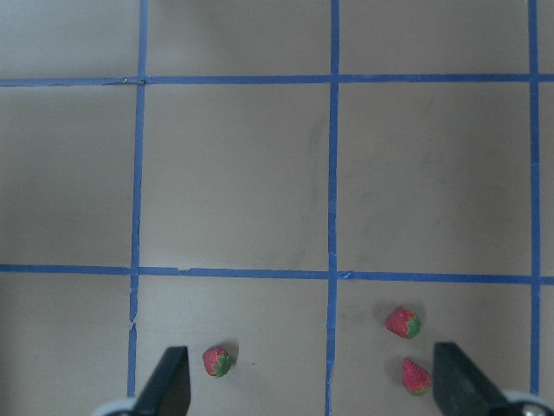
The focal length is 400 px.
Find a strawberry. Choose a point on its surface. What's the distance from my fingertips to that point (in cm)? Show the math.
Where the fingertips would meet: pixel (308, 354), depth ~ 16.0 cm
Strawberry: pixel (402, 322), depth ~ 45.2 cm
Forward = object depth - fingertip depth = 45.2 - 16.0 = 29.2 cm
Right of the fingertips ~ 12.8 cm
Down from the fingertips ~ 7.0 cm
Straight-line distance = sqrt(forward**2 + right**2 + down**2) = sqrt(29.2**2 + 12.8**2 + 7.0**2) = 32.6 cm
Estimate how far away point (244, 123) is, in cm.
49.4
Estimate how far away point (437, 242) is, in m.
0.477
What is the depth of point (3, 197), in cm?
51.1
